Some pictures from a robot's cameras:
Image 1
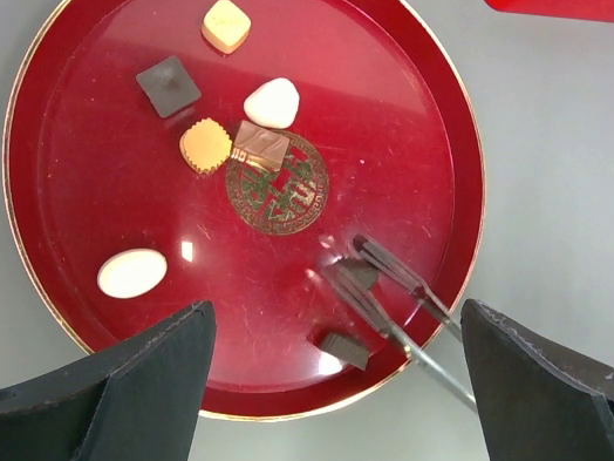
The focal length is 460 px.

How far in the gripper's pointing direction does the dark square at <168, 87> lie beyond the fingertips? Around 15.9 cm
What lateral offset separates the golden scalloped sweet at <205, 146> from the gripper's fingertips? 8.0 cm to the left
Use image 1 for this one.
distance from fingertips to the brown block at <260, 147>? Around 17.6 cm
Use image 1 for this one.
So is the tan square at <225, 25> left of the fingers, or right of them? Left
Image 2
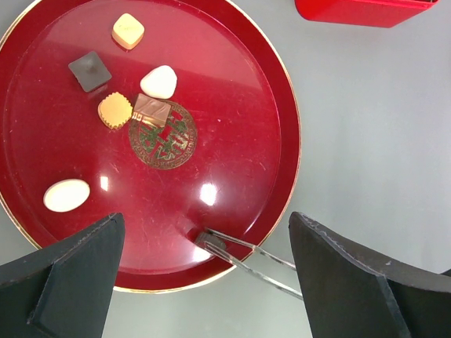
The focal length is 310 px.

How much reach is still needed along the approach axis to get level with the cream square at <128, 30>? Around 20.7 cm
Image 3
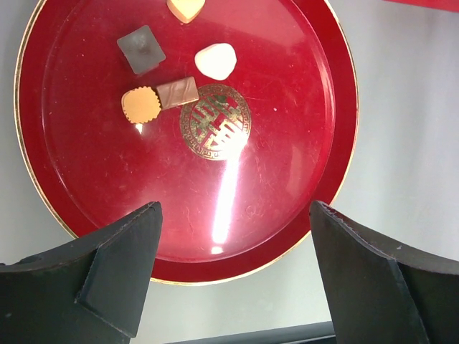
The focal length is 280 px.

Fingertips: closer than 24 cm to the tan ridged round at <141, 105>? Yes
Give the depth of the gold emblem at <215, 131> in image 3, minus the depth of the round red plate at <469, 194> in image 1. -8.3 cm
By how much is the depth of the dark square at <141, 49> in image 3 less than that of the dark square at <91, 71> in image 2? 5.5 cm
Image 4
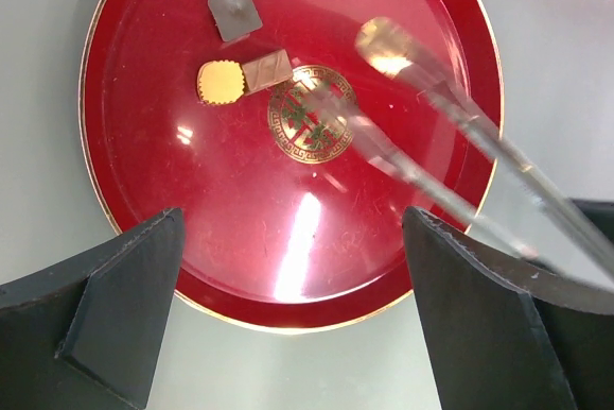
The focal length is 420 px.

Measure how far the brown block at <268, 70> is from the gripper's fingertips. Around 14.5 cm
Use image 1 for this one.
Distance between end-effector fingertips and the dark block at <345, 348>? Around 16.1 cm
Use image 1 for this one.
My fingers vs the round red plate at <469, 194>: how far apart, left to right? 9.9 cm to the right
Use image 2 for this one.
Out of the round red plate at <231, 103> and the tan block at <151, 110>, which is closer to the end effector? The tan block
